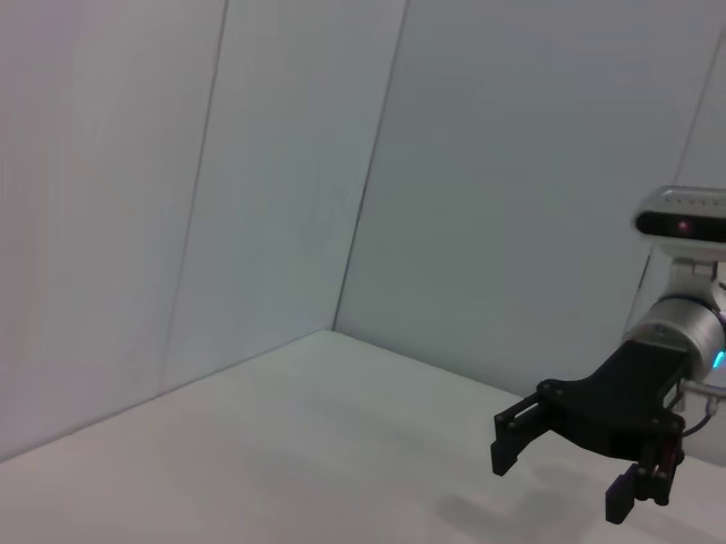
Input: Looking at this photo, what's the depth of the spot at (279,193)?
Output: Approximately 810 millimetres.
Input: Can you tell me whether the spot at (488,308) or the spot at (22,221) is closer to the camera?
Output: The nearer one is the spot at (22,221).
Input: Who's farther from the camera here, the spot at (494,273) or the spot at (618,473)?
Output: The spot at (494,273) is farther.
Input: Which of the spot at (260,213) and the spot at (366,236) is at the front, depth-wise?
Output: The spot at (260,213), it seems.
